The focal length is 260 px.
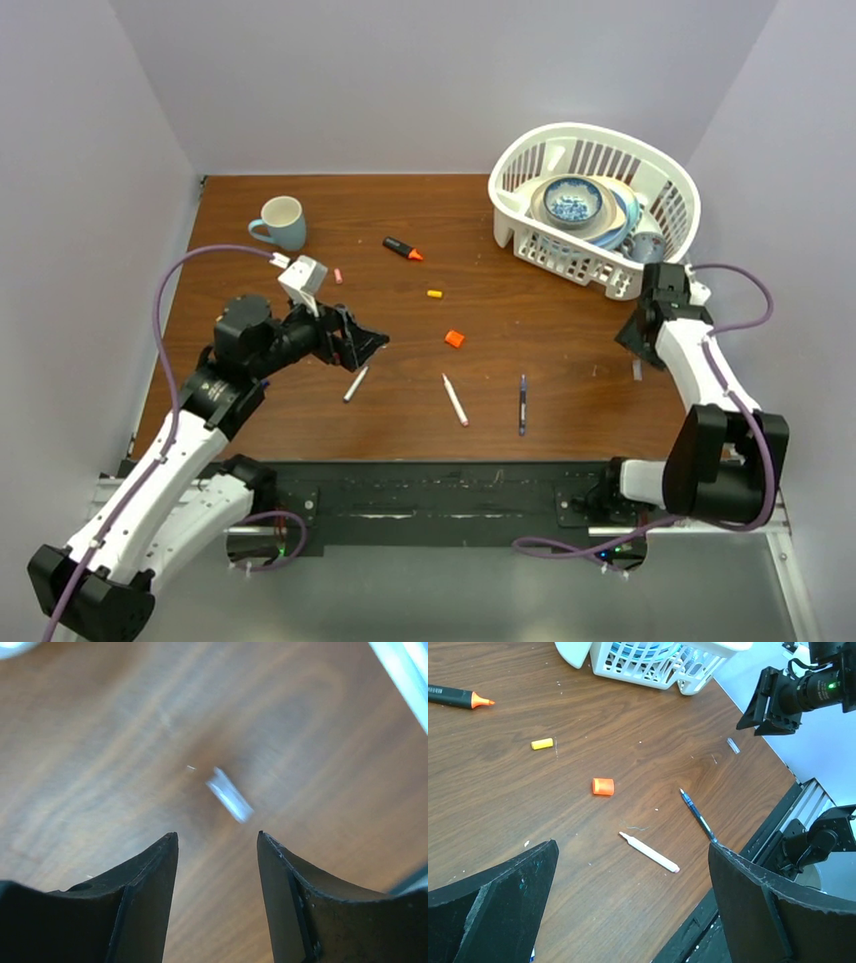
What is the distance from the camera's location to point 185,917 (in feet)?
0.803

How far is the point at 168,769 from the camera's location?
0.658 feet

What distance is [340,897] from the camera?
6.3 cm

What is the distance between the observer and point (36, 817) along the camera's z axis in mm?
206

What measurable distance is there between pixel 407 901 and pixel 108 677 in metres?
0.202

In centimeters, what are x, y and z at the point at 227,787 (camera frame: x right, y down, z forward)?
(0.6, -1.5, 20.8)

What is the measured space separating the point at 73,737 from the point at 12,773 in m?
0.055

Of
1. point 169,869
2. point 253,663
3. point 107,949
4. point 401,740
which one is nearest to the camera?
point 107,949

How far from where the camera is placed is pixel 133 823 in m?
0.212

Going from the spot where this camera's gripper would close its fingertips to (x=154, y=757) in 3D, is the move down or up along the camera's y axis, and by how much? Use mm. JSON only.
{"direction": "up", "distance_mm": 54}

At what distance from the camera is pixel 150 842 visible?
21.9 cm

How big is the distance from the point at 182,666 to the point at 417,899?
18.7 centimetres

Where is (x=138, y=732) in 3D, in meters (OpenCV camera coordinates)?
(-0.059, -0.054, 0.191)

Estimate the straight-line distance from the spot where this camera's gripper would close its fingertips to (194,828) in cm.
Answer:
7.0

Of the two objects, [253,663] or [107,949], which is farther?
[253,663]

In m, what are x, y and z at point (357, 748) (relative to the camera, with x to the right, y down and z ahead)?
(0.108, -0.045, 0.204)

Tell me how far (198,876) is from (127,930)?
167 millimetres

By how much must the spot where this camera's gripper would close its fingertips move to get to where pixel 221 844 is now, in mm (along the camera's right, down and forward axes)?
(3, 14, 74)

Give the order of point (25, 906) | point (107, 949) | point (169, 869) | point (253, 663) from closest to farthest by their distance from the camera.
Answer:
point (25, 906)
point (107, 949)
point (169, 869)
point (253, 663)

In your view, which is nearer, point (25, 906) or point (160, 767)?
point (25, 906)

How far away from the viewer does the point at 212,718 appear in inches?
7.51

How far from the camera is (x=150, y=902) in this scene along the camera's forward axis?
3.57 inches

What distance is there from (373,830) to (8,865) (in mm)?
313

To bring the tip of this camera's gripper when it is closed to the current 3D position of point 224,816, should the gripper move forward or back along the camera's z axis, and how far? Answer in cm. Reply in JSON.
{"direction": "forward", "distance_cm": 6.6}

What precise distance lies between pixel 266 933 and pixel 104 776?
0.677ft

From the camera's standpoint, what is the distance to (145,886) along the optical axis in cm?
8.4
